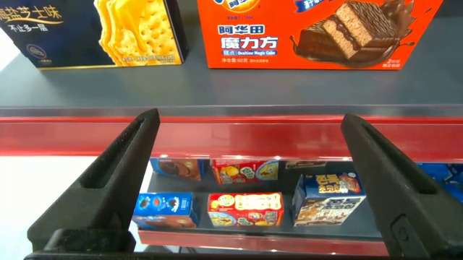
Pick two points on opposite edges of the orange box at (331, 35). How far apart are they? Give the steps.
Real size ≈ 18.3 cm
Edges: (203, 35), (421, 35)
Size in pixels = 421 − 203 = 218 px
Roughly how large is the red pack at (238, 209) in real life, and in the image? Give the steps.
Real size ≈ 14.8 cm
Edges: (207, 209), (283, 209)
Size in pixels = 283 − 207 = 76 px
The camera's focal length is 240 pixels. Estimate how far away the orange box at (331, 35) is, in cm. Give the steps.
Distance from the camera = focal length × real size ÷ size in pixels = 240 × 18.3 ÷ 218 = 20.1 cm
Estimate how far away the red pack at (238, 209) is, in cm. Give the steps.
Distance from the camera = focal length × real size ÷ size in pixels = 240 × 14.8 ÷ 76 = 46.7 cm
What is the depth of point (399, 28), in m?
0.194
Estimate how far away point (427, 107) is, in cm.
19.8
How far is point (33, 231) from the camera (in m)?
0.065
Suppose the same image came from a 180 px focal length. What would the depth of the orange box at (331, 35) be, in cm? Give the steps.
Distance from the camera = focal length × real size ÷ size in pixels = 180 × 18.3 ÷ 218 = 15.1 cm
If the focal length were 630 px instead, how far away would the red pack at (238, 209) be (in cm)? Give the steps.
Distance from the camera = focal length × real size ÷ size in pixels = 630 × 14.8 ÷ 76 = 122.7 cm
